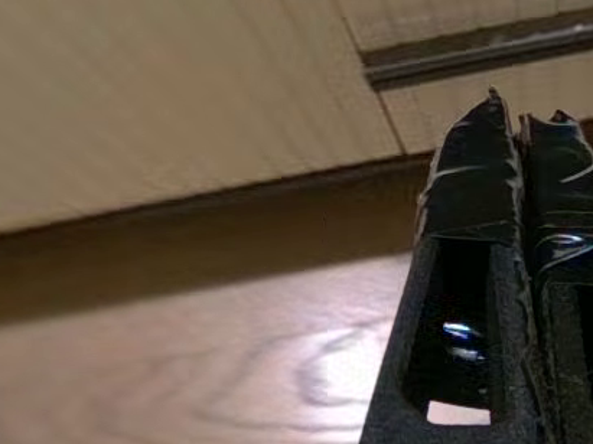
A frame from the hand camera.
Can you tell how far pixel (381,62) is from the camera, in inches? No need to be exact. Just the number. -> 20
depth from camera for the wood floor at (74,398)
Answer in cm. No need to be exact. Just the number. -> 78
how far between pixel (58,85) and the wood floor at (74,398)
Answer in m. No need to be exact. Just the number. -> 0.34
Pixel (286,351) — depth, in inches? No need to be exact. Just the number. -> 29
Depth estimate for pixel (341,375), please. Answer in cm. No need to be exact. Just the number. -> 73
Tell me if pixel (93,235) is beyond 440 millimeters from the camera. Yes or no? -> Yes
